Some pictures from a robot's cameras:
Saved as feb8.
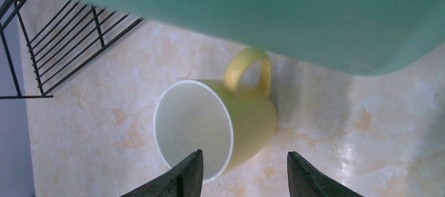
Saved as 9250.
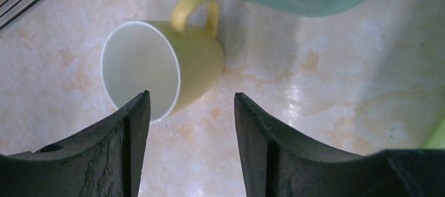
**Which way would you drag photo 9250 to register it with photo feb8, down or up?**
Down.

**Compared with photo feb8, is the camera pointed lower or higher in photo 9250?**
Lower.

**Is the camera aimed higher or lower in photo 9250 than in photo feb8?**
Lower.

